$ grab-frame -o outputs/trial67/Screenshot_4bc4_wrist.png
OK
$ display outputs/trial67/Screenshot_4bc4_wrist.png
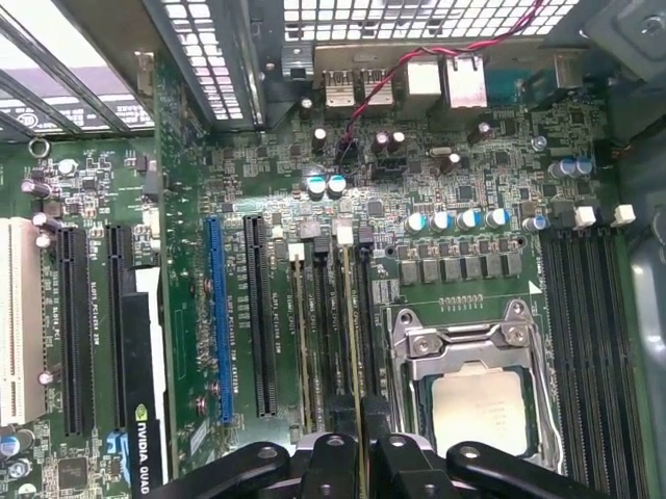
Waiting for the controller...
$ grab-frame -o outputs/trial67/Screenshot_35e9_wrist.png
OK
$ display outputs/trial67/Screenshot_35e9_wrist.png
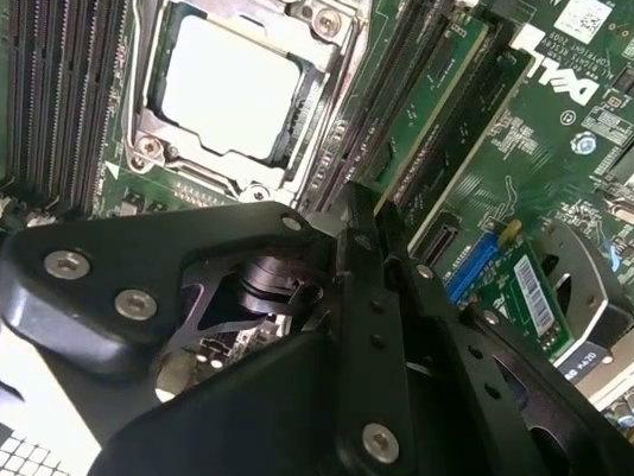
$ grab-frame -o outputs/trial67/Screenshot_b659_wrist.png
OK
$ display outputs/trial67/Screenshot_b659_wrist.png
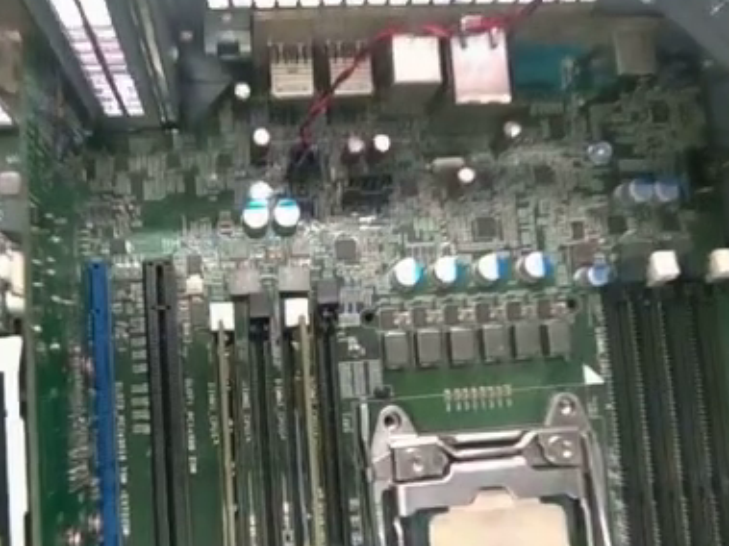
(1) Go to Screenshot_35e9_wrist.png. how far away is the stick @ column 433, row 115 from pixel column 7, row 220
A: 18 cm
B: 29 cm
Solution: A
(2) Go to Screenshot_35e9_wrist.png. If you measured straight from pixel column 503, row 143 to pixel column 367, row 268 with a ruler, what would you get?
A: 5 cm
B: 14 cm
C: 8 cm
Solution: C
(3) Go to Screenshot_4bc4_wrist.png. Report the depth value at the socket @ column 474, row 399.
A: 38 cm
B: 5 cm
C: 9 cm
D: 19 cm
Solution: D
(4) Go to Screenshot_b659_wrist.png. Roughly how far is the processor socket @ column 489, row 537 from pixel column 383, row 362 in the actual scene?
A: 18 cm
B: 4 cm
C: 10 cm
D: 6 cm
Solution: D
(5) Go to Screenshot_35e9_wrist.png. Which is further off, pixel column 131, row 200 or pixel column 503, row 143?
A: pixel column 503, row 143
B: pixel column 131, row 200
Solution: B
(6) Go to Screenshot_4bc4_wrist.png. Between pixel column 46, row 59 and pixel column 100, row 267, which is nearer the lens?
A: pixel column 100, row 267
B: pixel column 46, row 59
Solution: B
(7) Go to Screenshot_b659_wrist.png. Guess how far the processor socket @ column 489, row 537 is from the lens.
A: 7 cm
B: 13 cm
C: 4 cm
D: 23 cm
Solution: D
